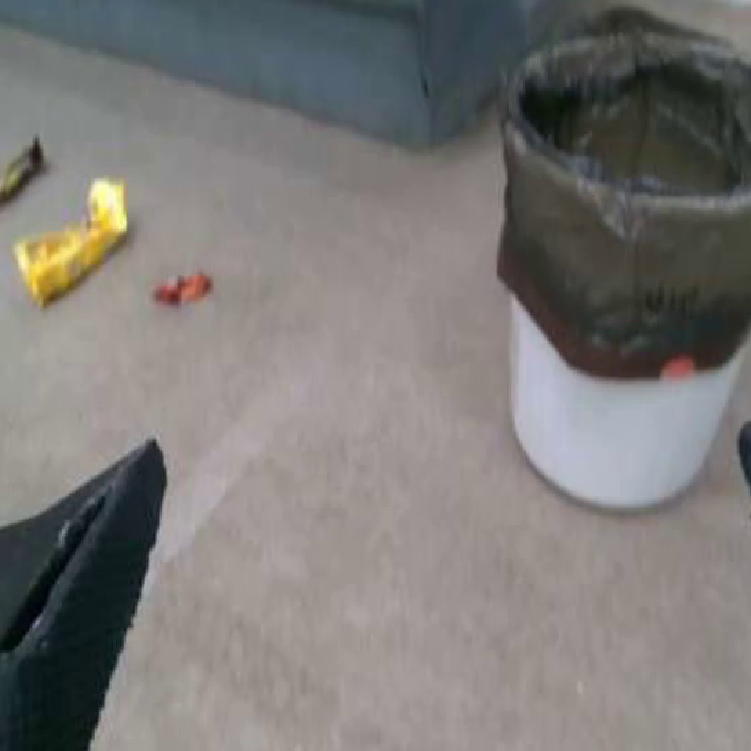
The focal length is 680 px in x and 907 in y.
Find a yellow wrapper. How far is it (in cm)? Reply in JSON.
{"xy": [55, 261], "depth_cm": 87.7}
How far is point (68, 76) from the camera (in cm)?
133.9
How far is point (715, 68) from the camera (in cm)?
59.5
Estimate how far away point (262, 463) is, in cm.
68.9
